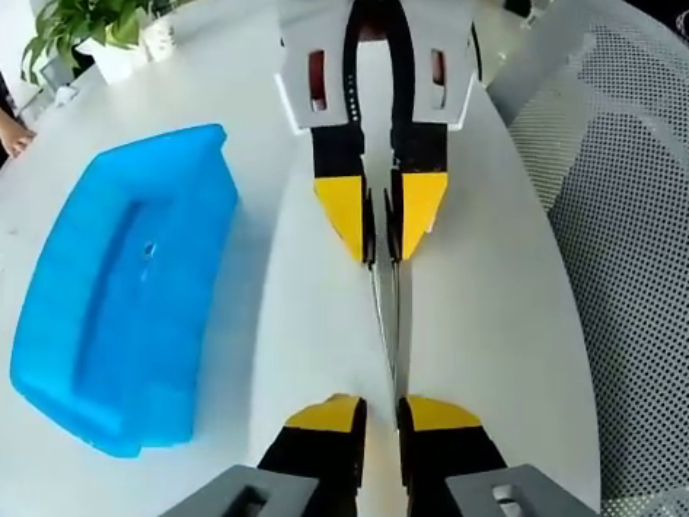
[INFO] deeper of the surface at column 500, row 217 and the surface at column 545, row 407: the surface at column 500, row 217
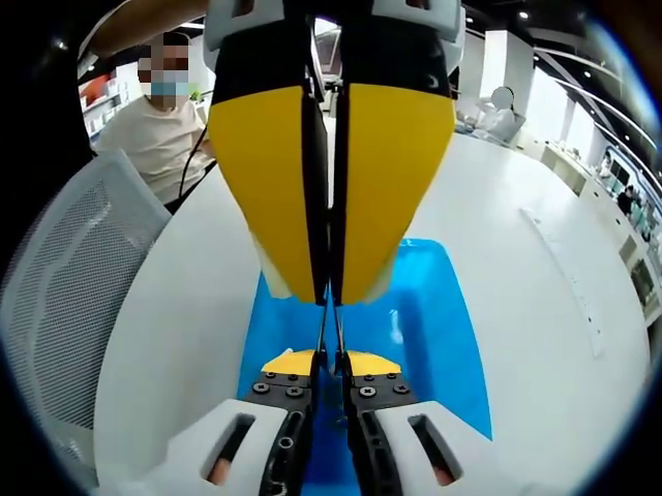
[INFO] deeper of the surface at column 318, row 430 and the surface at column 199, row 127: the surface at column 199, row 127
